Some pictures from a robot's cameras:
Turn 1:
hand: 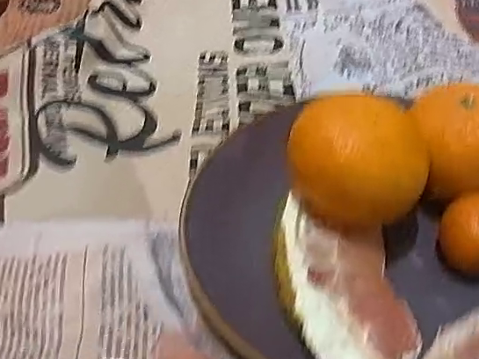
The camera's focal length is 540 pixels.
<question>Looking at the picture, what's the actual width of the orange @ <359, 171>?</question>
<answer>6.2 centimetres</answer>
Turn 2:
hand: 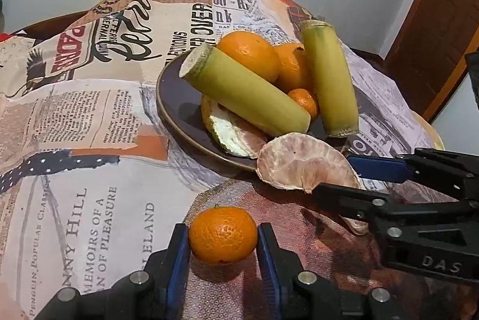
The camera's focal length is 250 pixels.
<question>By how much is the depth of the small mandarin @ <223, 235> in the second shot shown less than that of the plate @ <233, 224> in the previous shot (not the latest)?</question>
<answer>14.5 centimetres</answer>
